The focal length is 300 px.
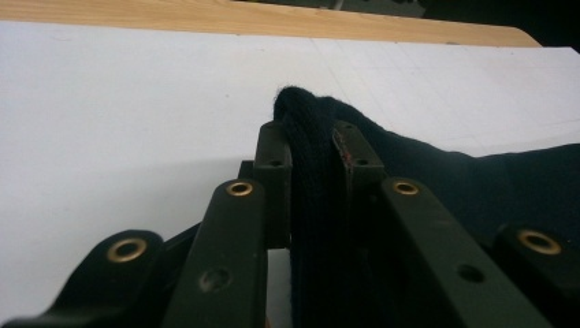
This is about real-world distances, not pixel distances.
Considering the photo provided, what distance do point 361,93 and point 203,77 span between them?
14.6 cm

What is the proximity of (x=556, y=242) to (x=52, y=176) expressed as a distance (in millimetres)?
212

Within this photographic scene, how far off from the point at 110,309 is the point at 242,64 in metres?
0.239

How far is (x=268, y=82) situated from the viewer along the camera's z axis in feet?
0.839

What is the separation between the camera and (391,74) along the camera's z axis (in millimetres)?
317

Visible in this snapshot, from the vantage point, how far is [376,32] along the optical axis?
403 millimetres

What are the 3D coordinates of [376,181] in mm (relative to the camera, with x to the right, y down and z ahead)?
(25, 5, 85)

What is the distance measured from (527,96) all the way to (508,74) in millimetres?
42

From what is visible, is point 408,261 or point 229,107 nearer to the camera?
point 408,261

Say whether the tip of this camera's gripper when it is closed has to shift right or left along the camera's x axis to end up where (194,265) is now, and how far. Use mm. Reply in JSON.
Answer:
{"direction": "left", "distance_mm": 22}

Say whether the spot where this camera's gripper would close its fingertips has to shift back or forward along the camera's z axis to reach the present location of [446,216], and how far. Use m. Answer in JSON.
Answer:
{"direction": "back", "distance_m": 0.041}

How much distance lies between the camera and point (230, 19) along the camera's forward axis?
327mm

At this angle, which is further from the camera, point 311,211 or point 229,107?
point 229,107

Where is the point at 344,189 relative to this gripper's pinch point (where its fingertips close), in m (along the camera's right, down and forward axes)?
(0.011, 0.012, -0.020)

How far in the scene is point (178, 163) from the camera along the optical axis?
0.613 feet

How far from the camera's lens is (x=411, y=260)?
60 millimetres

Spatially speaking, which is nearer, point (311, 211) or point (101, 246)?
point (101, 246)

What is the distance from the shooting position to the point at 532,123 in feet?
1.118

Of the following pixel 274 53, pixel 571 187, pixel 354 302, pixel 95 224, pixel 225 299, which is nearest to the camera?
pixel 225 299

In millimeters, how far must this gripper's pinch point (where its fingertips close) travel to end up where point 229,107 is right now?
135

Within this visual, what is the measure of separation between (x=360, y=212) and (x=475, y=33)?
1.849 ft

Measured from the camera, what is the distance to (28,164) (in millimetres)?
162

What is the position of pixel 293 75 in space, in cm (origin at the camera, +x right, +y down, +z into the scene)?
(0.3, -8.1, 27.1)

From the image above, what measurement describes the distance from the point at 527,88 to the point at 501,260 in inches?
17.31

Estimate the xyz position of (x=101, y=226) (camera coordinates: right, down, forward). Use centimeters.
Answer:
(-9.9, 3.2, 15.5)

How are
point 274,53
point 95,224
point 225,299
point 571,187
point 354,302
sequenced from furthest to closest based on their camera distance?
point 274,53, point 571,187, point 95,224, point 354,302, point 225,299

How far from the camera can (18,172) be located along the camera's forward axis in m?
0.159
